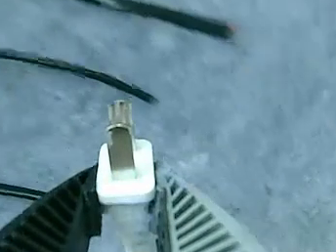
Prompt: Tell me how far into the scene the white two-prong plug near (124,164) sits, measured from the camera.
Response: 115 mm

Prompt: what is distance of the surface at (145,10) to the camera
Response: 161 mm

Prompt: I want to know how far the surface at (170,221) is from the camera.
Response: 105 mm

